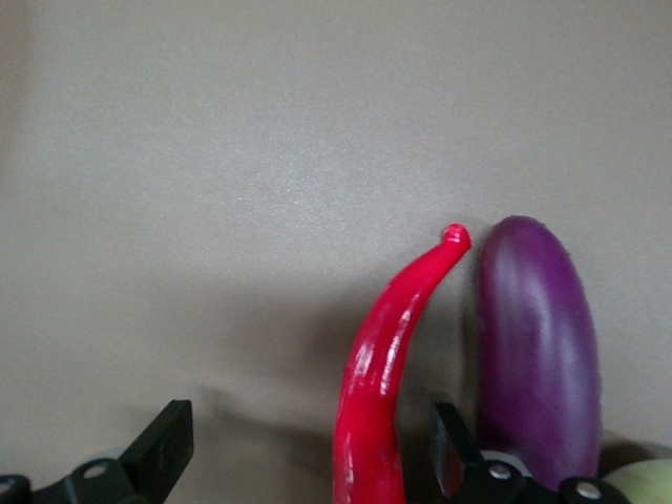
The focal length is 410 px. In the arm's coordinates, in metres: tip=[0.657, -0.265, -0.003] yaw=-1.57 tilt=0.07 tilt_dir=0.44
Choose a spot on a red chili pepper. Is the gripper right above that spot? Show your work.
Red chili pepper: at (368, 462)
Where the gripper would land: (314, 407)
Error right in the image: about 0.020 m
Error up in the image: about -0.006 m
Image right, in the arm's axes = (cos(yaw), sin(yaw)) = (cos(-1.57), sin(-1.57)) = (0.001, -1.000)
Image up, in the arm's axes = (-sin(yaw), cos(yaw)) = (1.000, 0.001)
Move = error right * image right + error up * image up = 0.020 * (0.001, -1.000) + (-0.006) * (1.000, 0.001) = (-0.006, -0.020) m
New position = tip + move = (0.657, -0.265) + (-0.006, -0.020) = (0.651, -0.285) m
Length of the move = sqrt((-0.006)^2 + (-0.020)^2) = 0.021 m
Lined up (within 0.02 m)? 0.021 >= 0.02, so no
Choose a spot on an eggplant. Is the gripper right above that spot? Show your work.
Eggplant: at (538, 410)
Where the gripper would land: (314, 407)
Error right in the image: about 0.077 m
Error up in the image: about 0.010 m
Image right, in the arm's axes = (cos(yaw), sin(yaw)) = (cos(-1.57), sin(-1.57)) = (0.001, -1.000)
Image up, in the arm's axes = (-sin(yaw), cos(yaw)) = (1.000, 0.001)
Move = error right * image right + error up * image up = 0.077 * (0.001, -1.000) + 0.010 * (1.000, 0.001) = (0.010, -0.077) m
New position = tip + move = (0.657, -0.265) + (0.010, -0.077) = (0.667, -0.342) m
Length of the move = sqrt(0.010^2 + (-0.077)^2) = 0.078 m
Lined up (within 0.02 m)? 0.078 >= 0.02, so no
